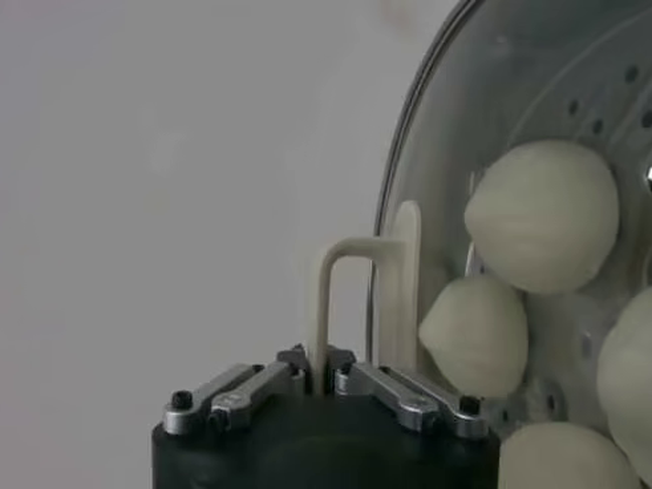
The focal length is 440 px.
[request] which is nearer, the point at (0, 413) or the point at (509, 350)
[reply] point at (509, 350)
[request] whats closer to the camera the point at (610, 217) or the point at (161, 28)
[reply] point at (610, 217)
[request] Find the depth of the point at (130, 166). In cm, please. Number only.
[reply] 48.5
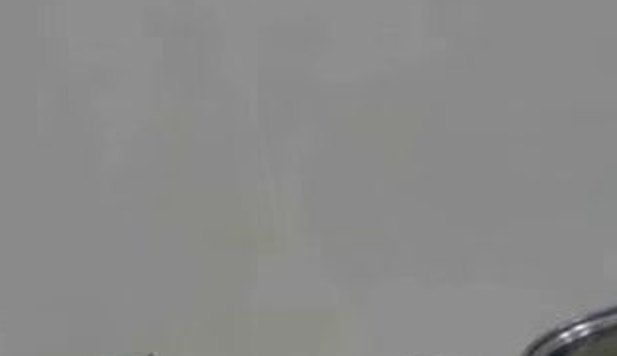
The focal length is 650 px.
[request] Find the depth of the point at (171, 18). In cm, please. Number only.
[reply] 66.9
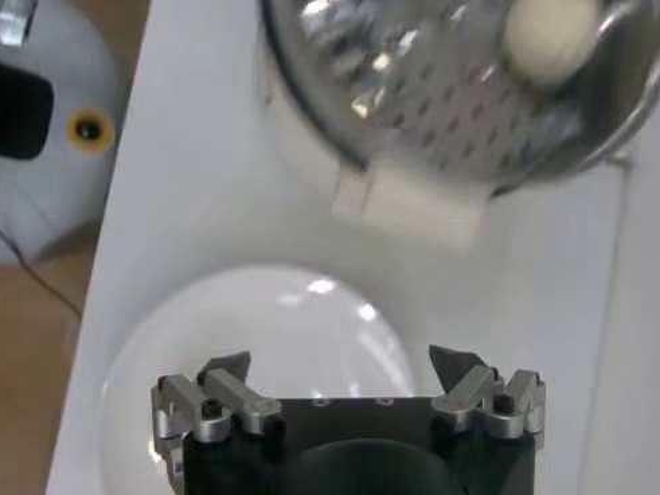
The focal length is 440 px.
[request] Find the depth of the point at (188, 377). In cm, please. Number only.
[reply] 42.4
